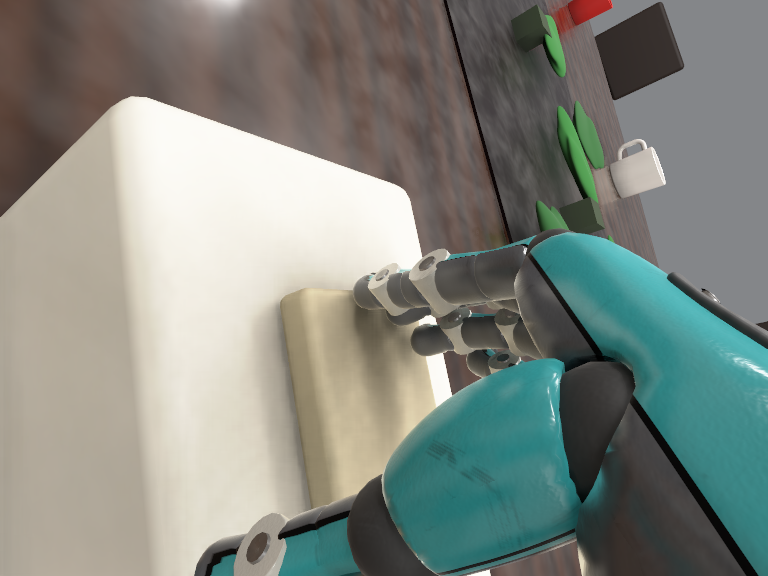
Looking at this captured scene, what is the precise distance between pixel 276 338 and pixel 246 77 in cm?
23.3

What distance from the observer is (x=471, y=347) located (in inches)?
5.30

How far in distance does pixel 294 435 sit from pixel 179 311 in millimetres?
40

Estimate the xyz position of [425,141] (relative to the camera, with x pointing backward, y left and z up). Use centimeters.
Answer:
(-47.4, -3.8, 13.5)

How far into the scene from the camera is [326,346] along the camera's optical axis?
123 millimetres

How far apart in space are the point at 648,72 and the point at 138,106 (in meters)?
3.969

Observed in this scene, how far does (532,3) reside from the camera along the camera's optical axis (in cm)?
101.3

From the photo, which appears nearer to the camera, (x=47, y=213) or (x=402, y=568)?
(x=402, y=568)

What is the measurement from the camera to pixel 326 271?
149 mm

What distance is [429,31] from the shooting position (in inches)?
21.91

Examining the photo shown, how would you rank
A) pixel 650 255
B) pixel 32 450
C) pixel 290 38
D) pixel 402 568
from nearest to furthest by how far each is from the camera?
pixel 402 568
pixel 32 450
pixel 290 38
pixel 650 255

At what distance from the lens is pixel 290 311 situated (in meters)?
0.126

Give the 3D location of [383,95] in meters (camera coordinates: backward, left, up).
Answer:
(-0.435, 0.000, 0.162)

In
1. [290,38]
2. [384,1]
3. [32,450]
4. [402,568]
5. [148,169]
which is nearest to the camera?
[402,568]

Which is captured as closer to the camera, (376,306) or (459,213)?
(376,306)

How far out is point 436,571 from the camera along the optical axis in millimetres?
62

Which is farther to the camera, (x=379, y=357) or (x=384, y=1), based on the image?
(x=384, y=1)

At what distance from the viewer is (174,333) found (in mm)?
107

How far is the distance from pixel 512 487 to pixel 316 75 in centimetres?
36.0

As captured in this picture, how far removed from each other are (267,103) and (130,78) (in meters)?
0.088

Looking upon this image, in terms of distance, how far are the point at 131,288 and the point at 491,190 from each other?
50.7cm

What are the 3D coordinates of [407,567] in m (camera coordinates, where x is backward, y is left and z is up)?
(-0.063, -0.003, -0.034)

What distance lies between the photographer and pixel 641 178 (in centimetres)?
116.0
